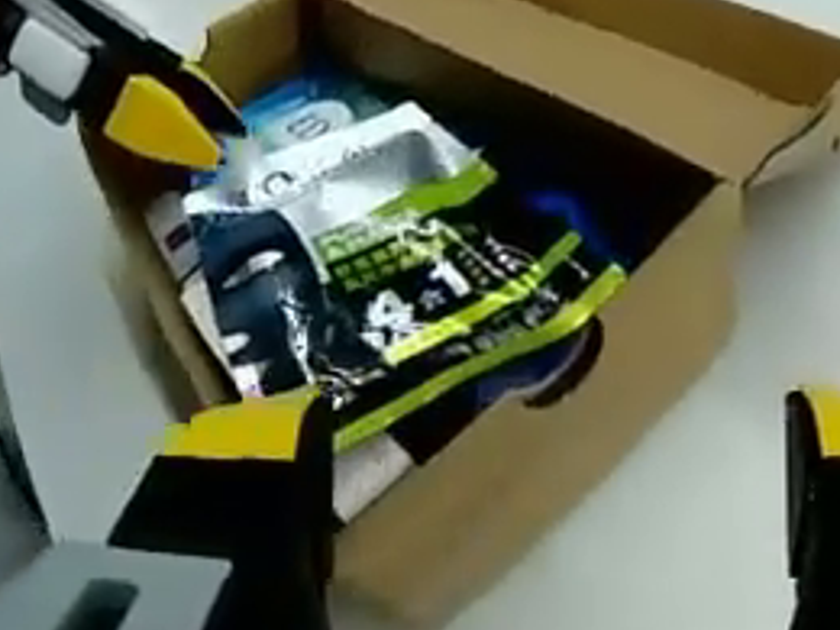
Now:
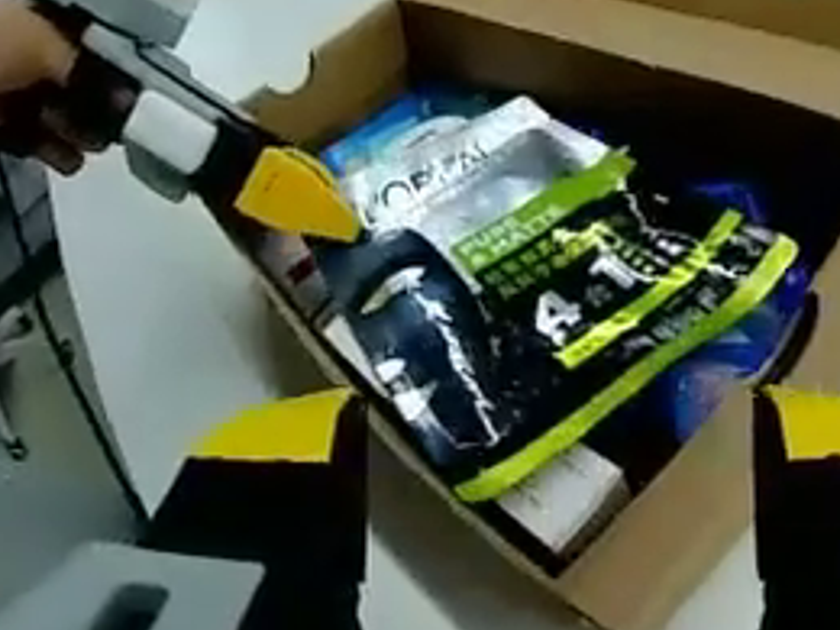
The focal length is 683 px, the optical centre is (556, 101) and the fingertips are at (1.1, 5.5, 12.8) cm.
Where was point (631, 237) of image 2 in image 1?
[476, 247]
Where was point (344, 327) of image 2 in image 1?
[204, 298]
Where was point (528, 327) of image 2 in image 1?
[362, 320]
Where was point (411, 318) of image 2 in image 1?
[264, 298]
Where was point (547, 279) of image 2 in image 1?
[391, 278]
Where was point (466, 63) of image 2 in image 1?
[356, 53]
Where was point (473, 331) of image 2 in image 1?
[313, 317]
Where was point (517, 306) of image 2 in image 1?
[357, 299]
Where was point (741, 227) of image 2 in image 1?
[578, 251]
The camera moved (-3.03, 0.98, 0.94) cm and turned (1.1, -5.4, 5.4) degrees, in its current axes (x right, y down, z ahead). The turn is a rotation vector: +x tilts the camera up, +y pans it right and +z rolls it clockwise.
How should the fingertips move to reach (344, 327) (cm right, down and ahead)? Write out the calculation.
In image 1: (204, 298)
Lens distortion: too large to triangulate
Estimated depth ≈ 21.9 cm
Right of the camera ≈ -7.3 cm
Down from the camera ≈ 7.8 cm
Offset = (right, down, depth) - fingertips = (-7.3, 7.8, 21.9) - (1.1, 5.5, 12.8) = (-8.4, 2.3, 9.1) cm
Would the fingertips close on that exact spot? no
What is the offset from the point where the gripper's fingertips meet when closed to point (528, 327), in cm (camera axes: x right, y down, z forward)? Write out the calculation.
In image 1: (362, 320)
Lens distortion: too large to triangulate
Estimated depth ≈ 19.4 cm
Right of the camera ≈ -0.8 cm
Down from the camera ≈ 6.7 cm
Offset = (right, down, depth) - fingertips = (-0.8, 6.7, 19.4) - (1.1, 5.5, 12.8) = (-1.9, 1.2, 6.6) cm
Would the fingertips close on that exact spot? no
